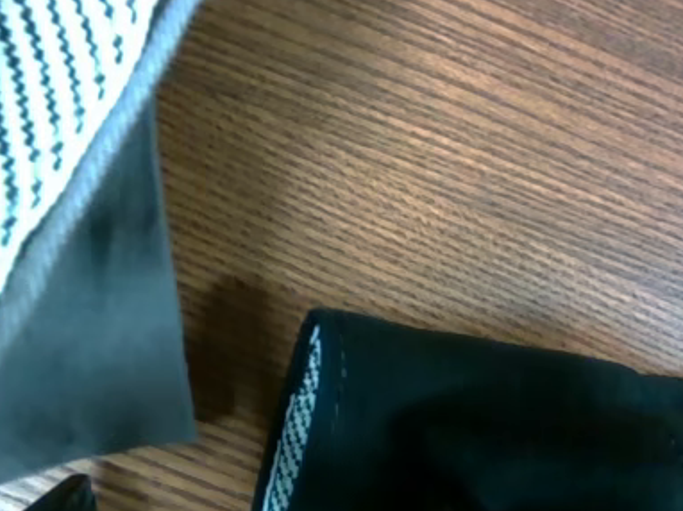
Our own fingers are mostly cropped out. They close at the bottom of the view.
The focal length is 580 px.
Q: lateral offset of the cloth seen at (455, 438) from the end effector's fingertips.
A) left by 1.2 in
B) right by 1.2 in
B
